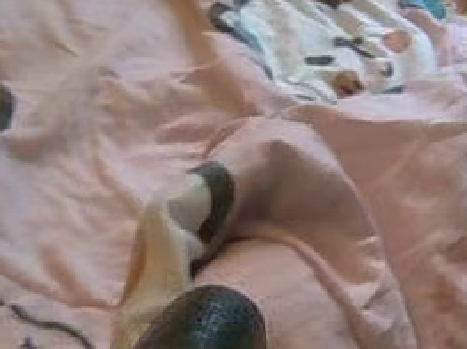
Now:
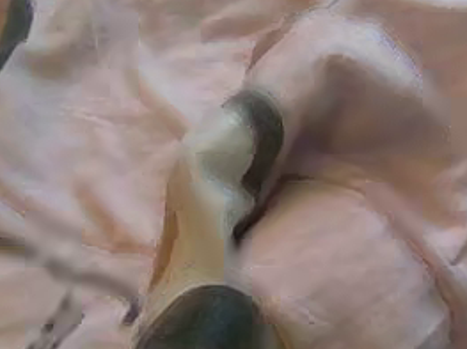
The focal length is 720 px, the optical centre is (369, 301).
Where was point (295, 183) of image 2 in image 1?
[238, 242]
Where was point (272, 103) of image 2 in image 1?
[228, 170]
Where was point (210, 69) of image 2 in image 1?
[165, 164]
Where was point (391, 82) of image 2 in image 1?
[319, 166]
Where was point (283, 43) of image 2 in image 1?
[234, 135]
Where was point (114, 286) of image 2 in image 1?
[72, 332]
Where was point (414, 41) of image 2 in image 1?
[339, 145]
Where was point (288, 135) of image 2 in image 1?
[238, 197]
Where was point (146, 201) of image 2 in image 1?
[103, 266]
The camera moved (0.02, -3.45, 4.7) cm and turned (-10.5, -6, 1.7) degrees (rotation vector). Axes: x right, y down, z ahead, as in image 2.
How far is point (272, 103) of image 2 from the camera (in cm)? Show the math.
Match in image 1: (228, 170)
Lens distortion: small
Without the rotation = (228, 170) rotated by (10.5, 6, -1.7) degrees = (294, 34)
Shift in y = 34 − 103 = -69 px
Pixels from centre = 34 − 301 = -267 px
Depth = (focal length × move down − pixels from centre × move ahead) / shift = (720 × (-3.45) − (-267) × 4.7) / (-69) = (-2484 − (-1254.9)) / (-69) = -1229.1 / (-69) = 17.8 cm
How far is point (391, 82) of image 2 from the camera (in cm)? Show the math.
Match in image 1: (319, 166)
Lens distortion: small
Without the rotation = (319, 166) rotated by (10.5, 6, -1.7) degrees = (388, 24)
Shift in y = 24 − 82 = -58 px
Pixels from centre = 24 − 301 = -277 px
Depth = (focal length × move down − pixels from centre × move ahead) / shift = (720 × (-3.45) − (-277) × 4.7) / (-58) = (-2484 − (-1301.9)) / (-58) = -1182.1 / (-58) = 20.4 cm
